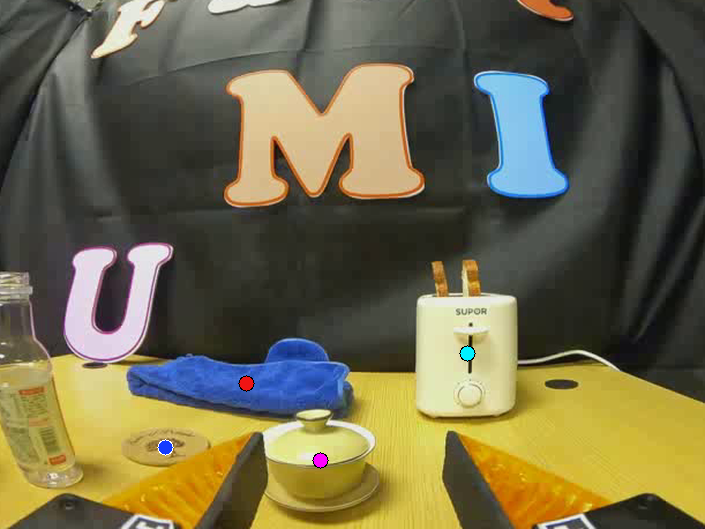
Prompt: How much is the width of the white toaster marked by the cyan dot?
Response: ~13 cm

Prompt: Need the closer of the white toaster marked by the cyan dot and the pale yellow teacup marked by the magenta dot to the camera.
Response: the pale yellow teacup

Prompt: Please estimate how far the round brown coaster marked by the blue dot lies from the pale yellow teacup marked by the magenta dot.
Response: ~21 cm

